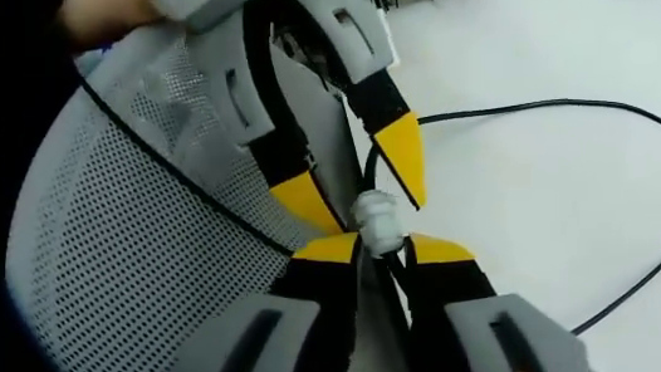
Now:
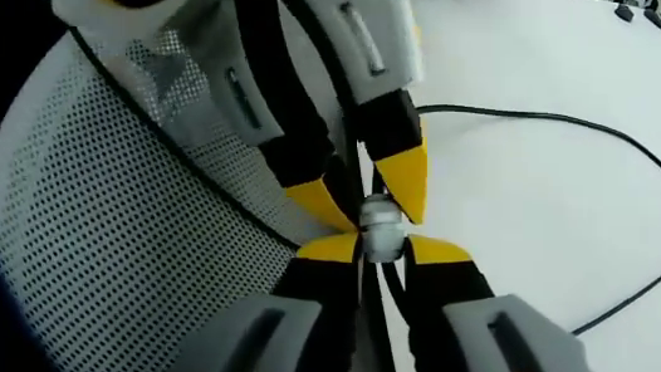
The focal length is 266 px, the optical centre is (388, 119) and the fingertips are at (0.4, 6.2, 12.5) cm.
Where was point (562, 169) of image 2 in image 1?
[566, 151]
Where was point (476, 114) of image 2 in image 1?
[472, 115]
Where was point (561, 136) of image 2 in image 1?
[561, 119]
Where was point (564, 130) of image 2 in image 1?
[563, 113]
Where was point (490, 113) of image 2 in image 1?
[486, 111]
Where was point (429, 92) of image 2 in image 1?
[423, 102]
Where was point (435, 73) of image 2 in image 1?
[426, 83]
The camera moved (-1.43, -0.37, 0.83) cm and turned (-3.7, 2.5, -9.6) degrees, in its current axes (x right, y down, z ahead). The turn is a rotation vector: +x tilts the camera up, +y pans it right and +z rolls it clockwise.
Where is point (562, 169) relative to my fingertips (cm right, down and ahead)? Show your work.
Same point in image 1: (566, 151)
Lens distortion: too large to triangulate
Estimated depth ≈ 23.4 cm
Right of the camera ≈ 18.4 cm
Down from the camera ≈ 5.2 cm
Offset = (right, down, depth) - fingertips = (18.4, 5.2, 23.4) - (0.4, 6.2, 12.5) = (18.0, -1.0, 10.9) cm
If I closed now, would that point be between the fingertips? no
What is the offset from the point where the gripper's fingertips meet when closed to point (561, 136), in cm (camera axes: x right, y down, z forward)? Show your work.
Same point in image 1: (561, 119)
Lens distortion: too large to triangulate
Estimated depth ≈ 26.2 cm
Right of the camera ≈ 20.1 cm
Down from the camera ≈ 2.0 cm
Offset = (right, down, depth) - fingertips = (20.1, 2.0, 26.2) - (0.4, 6.2, 12.5) = (19.7, -4.2, 13.7) cm
If I closed now, would that point be between the fingertips? no
